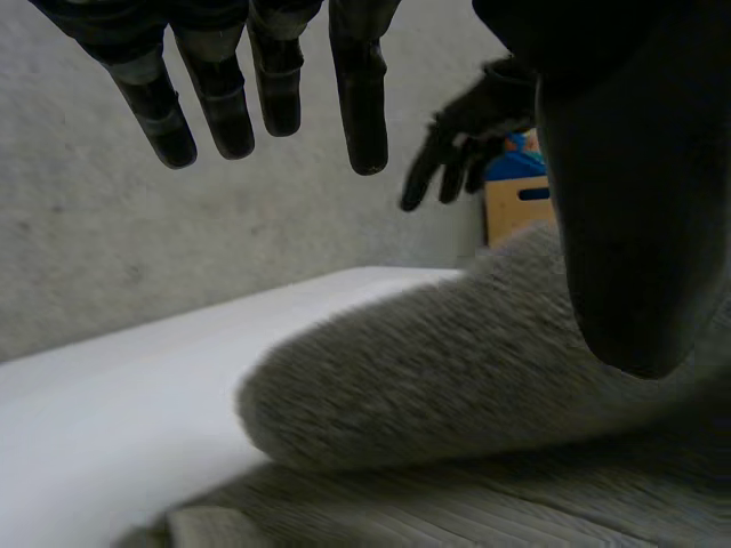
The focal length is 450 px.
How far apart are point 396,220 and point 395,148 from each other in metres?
0.162

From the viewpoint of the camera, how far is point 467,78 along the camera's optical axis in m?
1.221

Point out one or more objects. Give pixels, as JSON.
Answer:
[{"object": "cardboard box", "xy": [521, 207]}]

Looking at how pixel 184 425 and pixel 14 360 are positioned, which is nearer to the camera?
pixel 184 425

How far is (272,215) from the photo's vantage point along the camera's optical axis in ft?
2.549

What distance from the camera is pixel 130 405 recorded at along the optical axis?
34.9 centimetres

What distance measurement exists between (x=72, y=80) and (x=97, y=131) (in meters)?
0.063

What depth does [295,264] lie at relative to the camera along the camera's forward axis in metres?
0.818

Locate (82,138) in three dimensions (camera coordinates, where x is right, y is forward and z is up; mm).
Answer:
(-356, 557, 175)

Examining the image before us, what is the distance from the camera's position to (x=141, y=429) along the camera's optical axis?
30.4 cm

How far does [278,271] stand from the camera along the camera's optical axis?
790 mm

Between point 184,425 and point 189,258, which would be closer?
point 184,425

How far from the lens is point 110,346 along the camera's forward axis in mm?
531

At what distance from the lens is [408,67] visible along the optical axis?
1.018m

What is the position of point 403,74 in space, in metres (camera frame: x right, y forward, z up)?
(0.084, 1.010, 0.460)

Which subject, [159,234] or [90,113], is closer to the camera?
[90,113]

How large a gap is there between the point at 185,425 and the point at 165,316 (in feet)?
1.252

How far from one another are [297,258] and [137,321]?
0.296 meters
